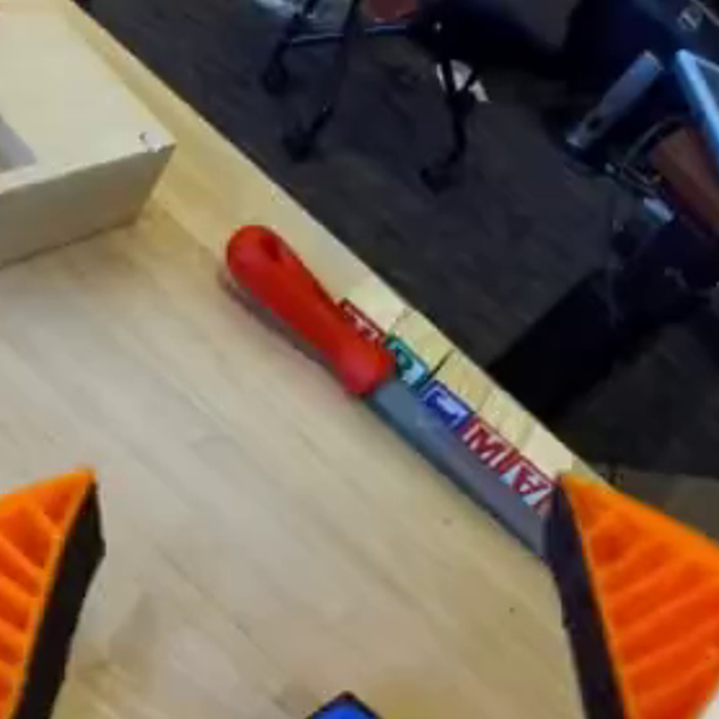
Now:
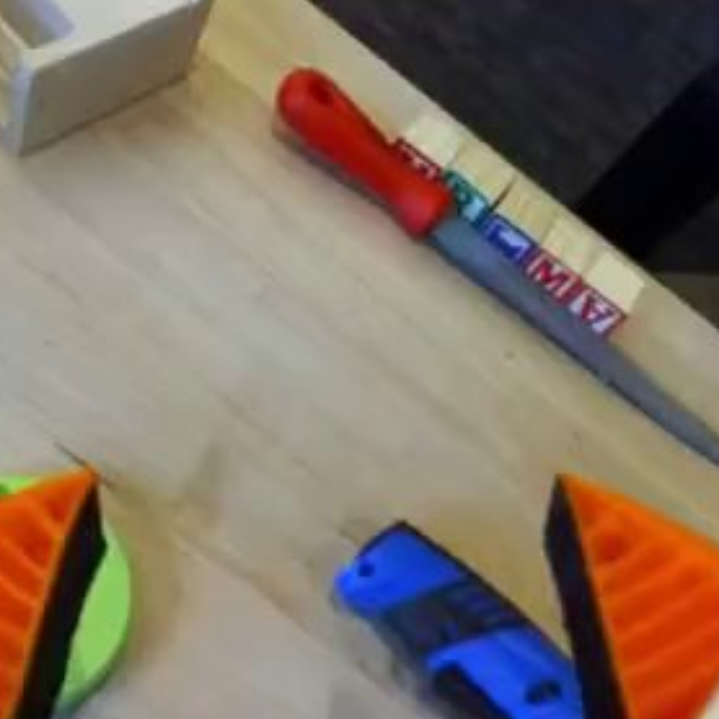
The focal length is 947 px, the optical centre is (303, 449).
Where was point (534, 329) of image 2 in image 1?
[471, 499]
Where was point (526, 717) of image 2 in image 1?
out of view
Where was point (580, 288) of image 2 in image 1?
[514, 459]
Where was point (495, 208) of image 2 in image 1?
[434, 374]
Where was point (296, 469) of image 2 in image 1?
[232, 630]
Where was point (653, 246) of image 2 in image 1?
hidden
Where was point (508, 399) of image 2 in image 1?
[446, 567]
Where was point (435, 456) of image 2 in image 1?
[375, 623]
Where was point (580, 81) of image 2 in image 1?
[469, 276]
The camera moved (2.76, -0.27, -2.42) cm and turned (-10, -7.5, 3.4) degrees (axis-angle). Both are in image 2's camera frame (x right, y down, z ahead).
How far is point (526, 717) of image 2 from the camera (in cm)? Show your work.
Same point in image 1: out of view, so can't triangulate
Depth ≈ 36.8 cm
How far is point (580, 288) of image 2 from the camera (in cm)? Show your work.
Same point in image 1: (514, 459)
Lens distortion: small
With the camera's turn undone = (514, 459) rotated by (10, 7.5, -3.4) degrees = (649, 272)
Disparity in x = 649 − 580 = 69 px
Pixels from centre = 649 − 303 = 346 px
Depth = (focal length × move right − pixels from centre × move ahead) ÷ disparity = (947 × 2.76 − 346 × (-2.42)) ÷ 69 = (2613.72 − (-837.32)) ÷ 69 = 3451.04 ÷ 69 = 50.0 cm
